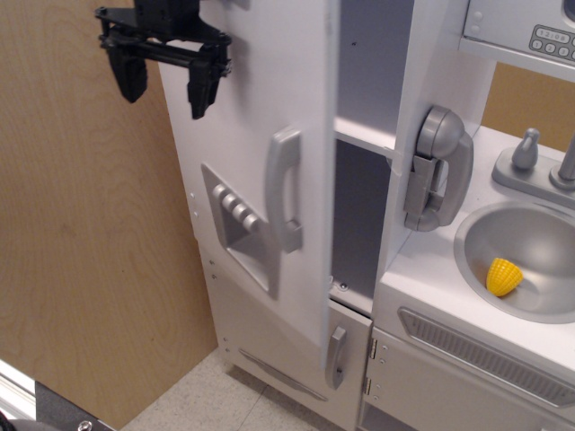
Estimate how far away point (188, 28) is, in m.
0.386
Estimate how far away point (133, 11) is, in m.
0.398
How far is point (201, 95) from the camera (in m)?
0.402
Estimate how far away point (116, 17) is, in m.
0.390
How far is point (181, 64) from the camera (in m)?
0.399
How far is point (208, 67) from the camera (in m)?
0.387
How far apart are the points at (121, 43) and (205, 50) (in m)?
0.065
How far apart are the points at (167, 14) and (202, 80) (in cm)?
4.9
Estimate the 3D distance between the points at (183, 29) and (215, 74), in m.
0.038
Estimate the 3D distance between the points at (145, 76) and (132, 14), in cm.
5.6
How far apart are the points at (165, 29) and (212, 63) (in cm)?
3.9
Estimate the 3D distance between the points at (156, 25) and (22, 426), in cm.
26.1
